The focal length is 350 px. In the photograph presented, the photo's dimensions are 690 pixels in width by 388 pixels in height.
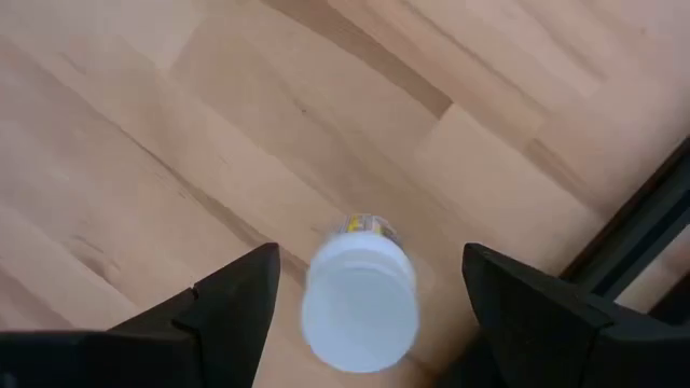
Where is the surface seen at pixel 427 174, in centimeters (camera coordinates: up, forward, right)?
(1.3, 21.0, 5.1)

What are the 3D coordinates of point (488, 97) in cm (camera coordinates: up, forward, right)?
(5.8, 20.3, 8.5)

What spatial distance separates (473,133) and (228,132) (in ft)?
0.490

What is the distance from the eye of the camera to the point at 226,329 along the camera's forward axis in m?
0.068

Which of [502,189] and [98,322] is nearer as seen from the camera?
[502,189]

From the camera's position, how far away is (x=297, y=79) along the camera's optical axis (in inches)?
8.30

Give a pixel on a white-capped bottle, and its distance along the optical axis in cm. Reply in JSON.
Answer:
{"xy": [358, 305], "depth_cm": 13.3}

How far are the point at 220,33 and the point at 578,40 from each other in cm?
20.9

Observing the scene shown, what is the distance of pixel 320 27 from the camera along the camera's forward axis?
0.679 ft

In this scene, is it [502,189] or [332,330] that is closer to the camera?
[332,330]

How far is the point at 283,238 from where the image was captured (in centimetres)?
22.2

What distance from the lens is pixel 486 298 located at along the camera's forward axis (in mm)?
93

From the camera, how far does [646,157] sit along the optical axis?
20.0 centimetres

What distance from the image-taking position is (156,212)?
0.227 metres

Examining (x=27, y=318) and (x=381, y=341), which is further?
(x=27, y=318)

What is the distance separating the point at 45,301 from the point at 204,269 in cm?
11.8

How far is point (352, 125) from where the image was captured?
0.211 meters

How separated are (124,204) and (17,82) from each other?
0.104 meters
